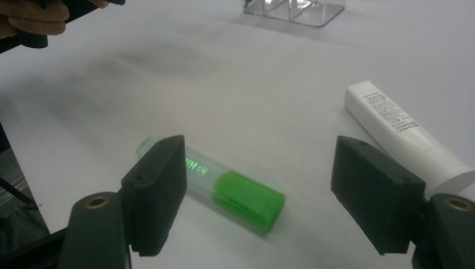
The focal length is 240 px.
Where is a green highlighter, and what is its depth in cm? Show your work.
Position in the image: (248, 198)
Opposite edges: (219, 206), (236, 172)
Apparent size = sqrt((236 - 219)**2 + (206 - 172)**2) = 38 px
True size ~ 2.4 cm
Depth = focal length * true size / apparent size = 240 * 2.4 / 38 = 15.2 cm
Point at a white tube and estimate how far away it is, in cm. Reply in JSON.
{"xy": [404, 139], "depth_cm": 13.9}
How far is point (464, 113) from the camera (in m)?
0.168
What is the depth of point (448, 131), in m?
0.162
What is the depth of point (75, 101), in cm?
28.1
